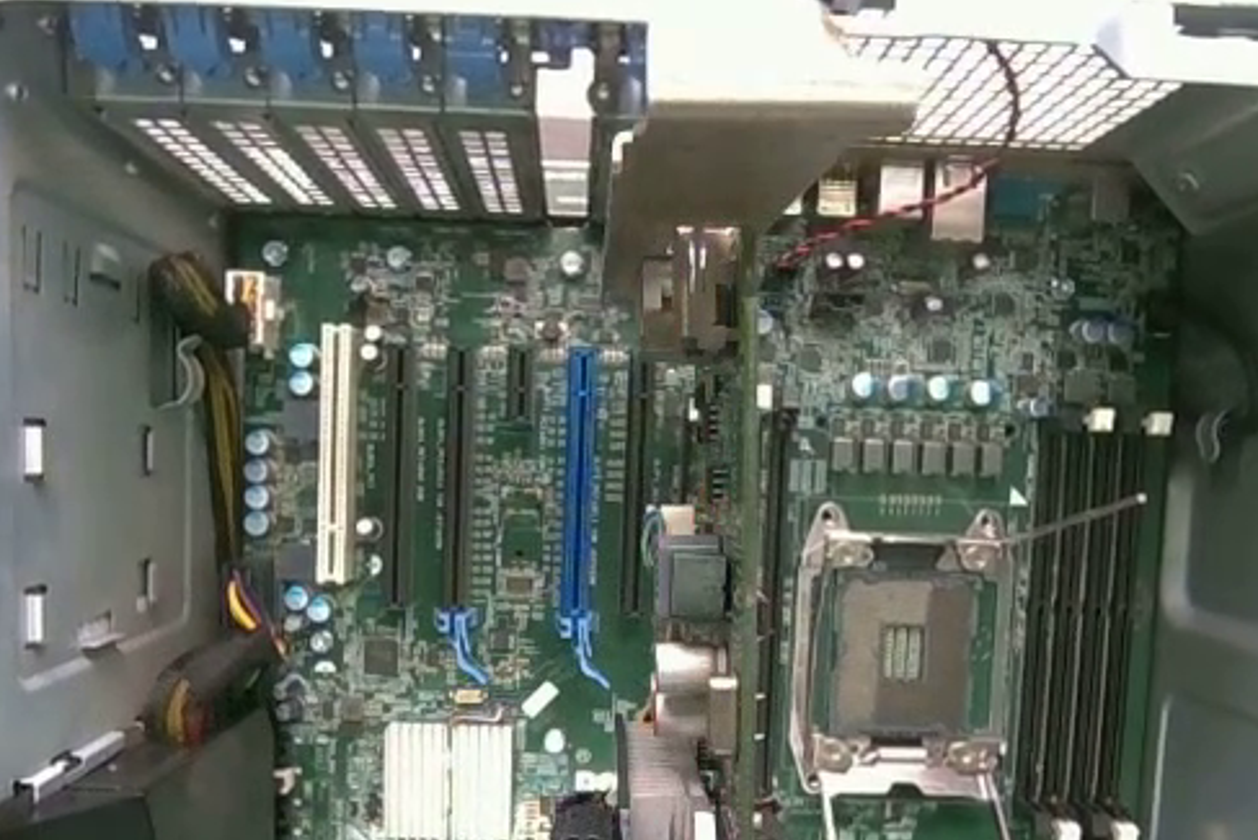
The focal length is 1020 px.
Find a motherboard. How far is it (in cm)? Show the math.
Location: (499, 505)
Endpoints: (249, 551), (1155, 560)
Span in the image = √((1155 − 249)² + (560 − 551)²) = 906 px
True span ≈ 31.7 cm
Depth = focal length × true span / span in the image = 1020 × 31.7 / 906 = 35.7 cm
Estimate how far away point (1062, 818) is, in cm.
35.1
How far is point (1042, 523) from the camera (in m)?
0.354
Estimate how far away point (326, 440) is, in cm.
33.6
